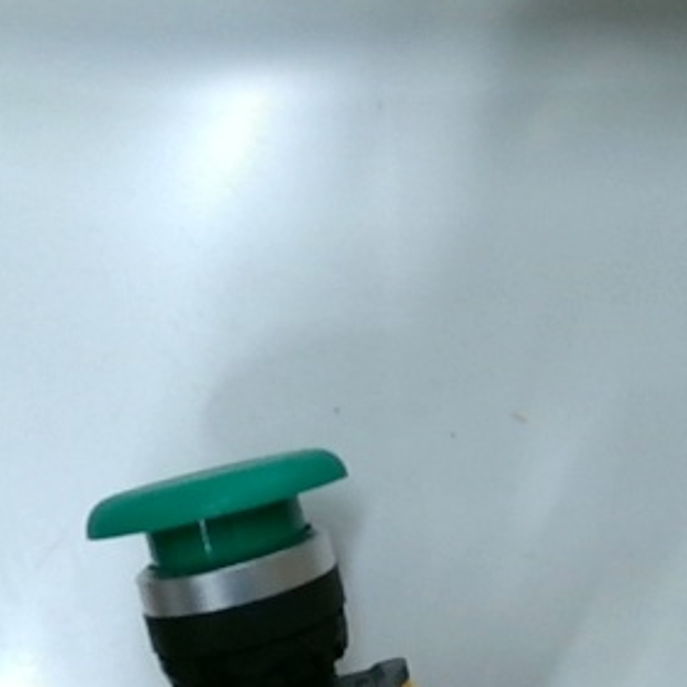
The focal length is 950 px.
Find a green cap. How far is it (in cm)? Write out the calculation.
Pixel: (230, 515)
Edges: (209, 471), (232, 563)
Apparent size = √((232 − 209)² + (563 − 471)²) = 95 px
Physical size ≈ 1.3 cm
Distance = focal length × physical size ÷ apparent size = 950 × 1.3 ÷ 95 = 13.0 cm
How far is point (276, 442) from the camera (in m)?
0.177
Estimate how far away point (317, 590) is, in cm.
13.2
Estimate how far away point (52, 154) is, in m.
0.169
